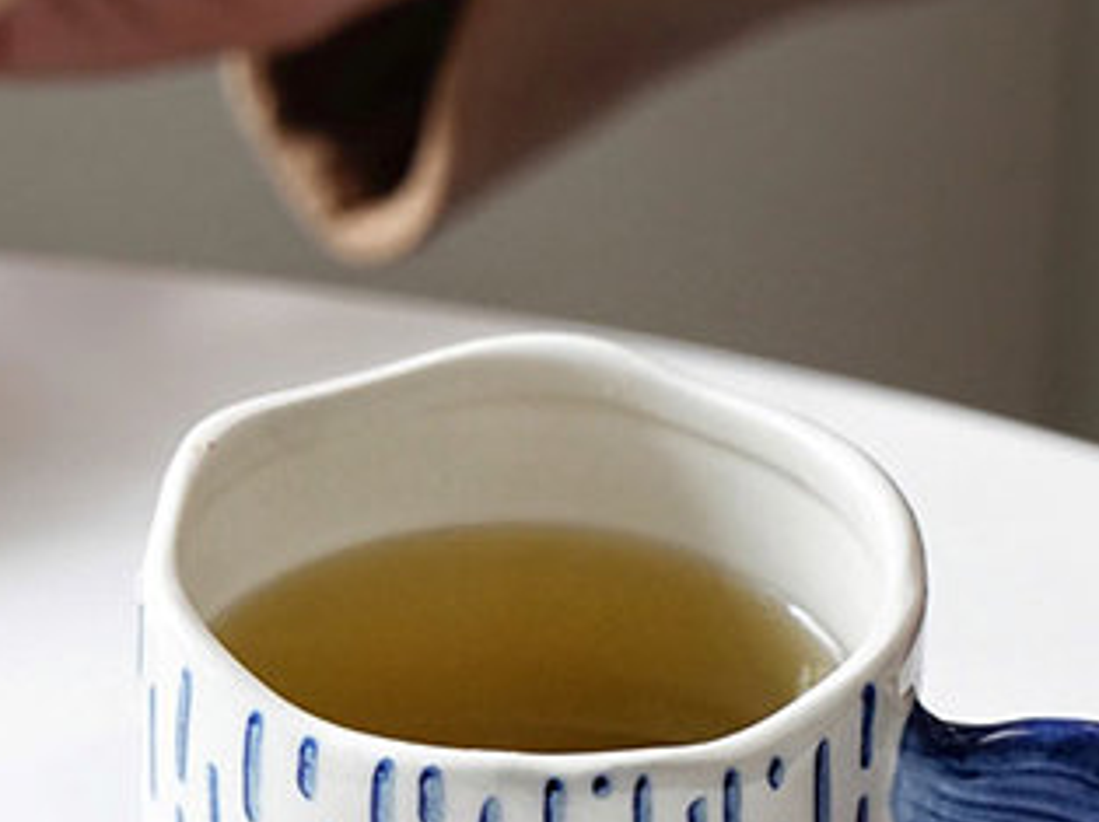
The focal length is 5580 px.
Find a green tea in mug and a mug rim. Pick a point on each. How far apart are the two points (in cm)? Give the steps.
Green tea in mug: at (530, 641), depth ≈ 63.4 cm
Mug rim: at (603, 386), depth ≈ 64.0 cm
Offset in the image plane ≈ 3.1 cm
Depth offset = 64.0 − 63.4 = 0.6 cm
Straight-line distance = √(offset in the image plane² + depth offset²) = √(3.1² + 0.6²) = 3.2 cm
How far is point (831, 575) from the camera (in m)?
0.63
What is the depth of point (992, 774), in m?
0.60
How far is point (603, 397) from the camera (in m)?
0.64
